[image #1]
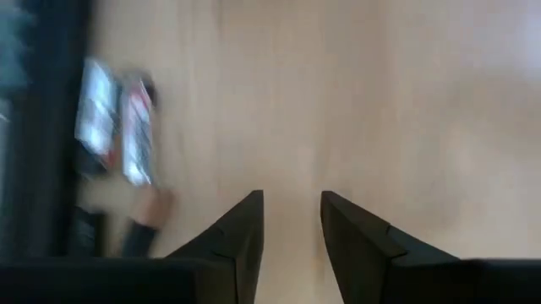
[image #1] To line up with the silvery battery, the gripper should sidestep left.
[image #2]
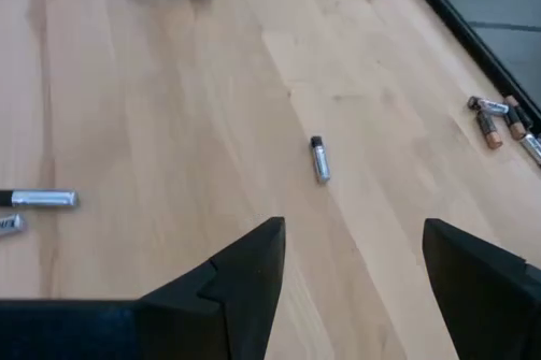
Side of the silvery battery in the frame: right.
